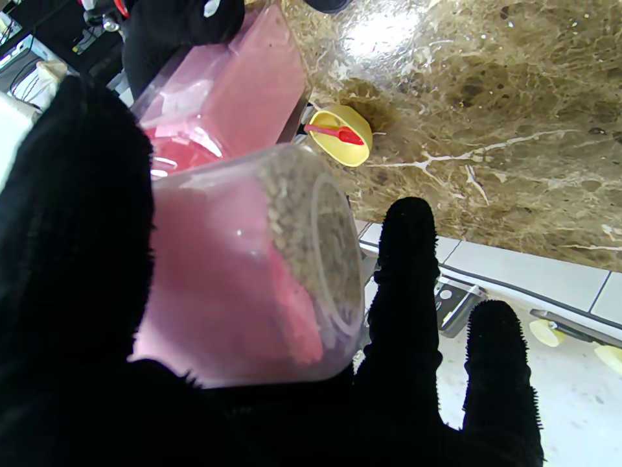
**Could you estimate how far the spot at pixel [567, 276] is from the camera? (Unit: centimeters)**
about 57.1 cm

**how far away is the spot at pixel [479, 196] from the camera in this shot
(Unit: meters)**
about 0.478 m

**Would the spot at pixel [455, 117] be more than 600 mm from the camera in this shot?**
no

